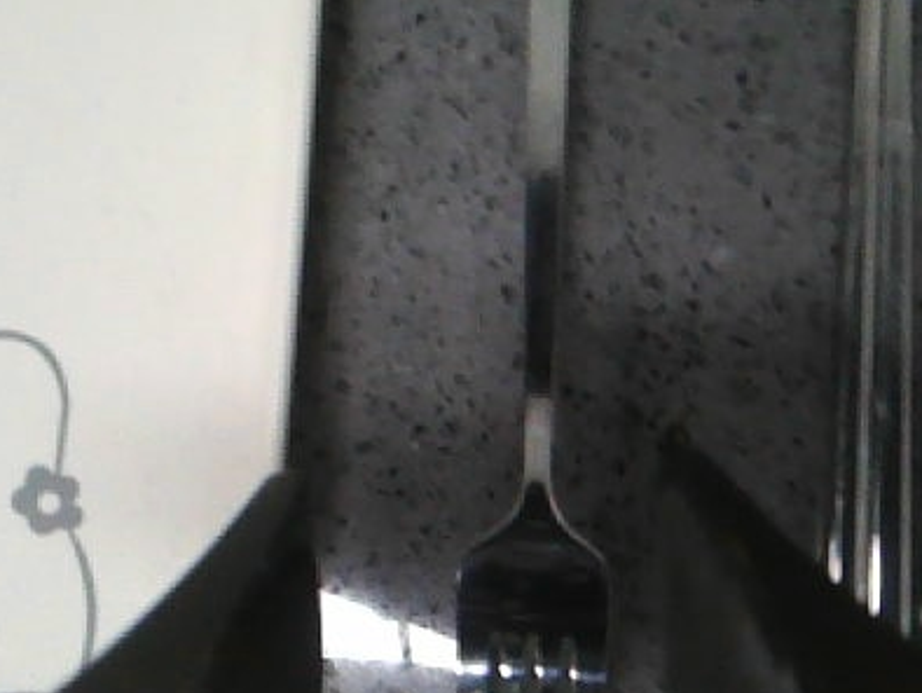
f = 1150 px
- What is the fingertip distance to the fork @ (x=534, y=584)?
- About 6.6 cm.
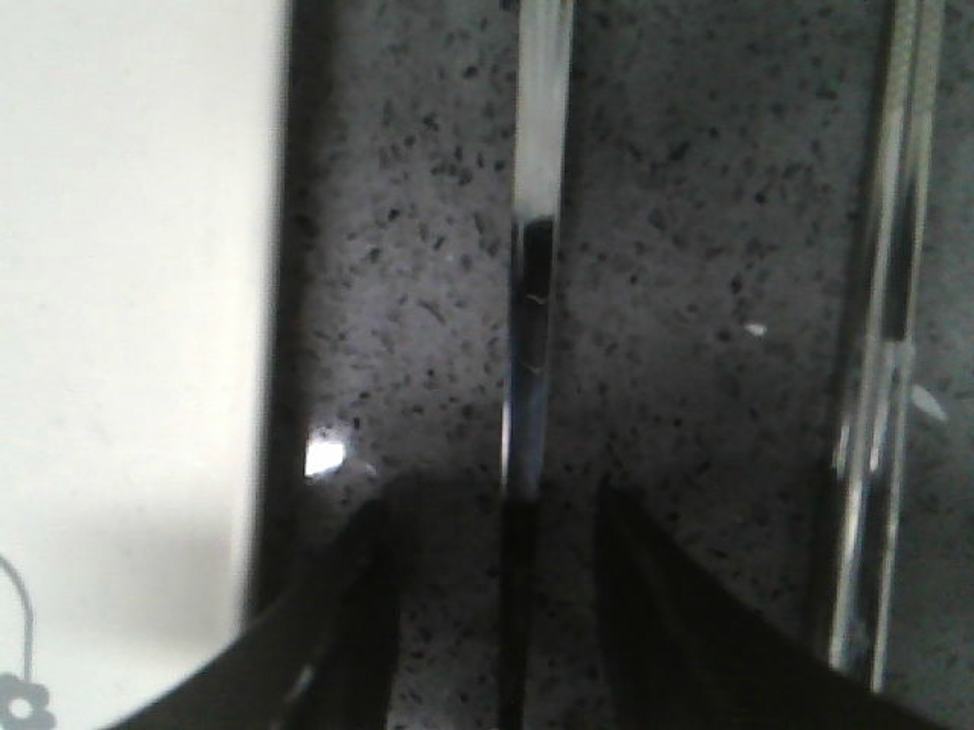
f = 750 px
- What is the fingertip distance to the slim shiny silver utensil @ (x=871, y=440)?
- About 6.3 cm.
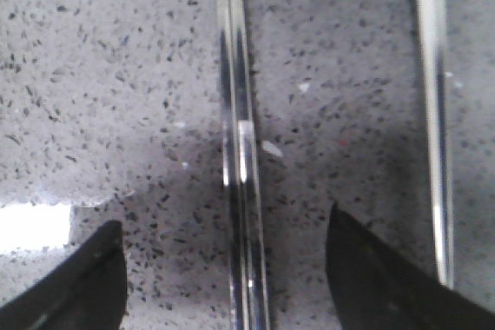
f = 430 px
- What is the fingertip distance to the slim shiny silver utensil @ (x=247, y=266)?
- About 2.6 cm.
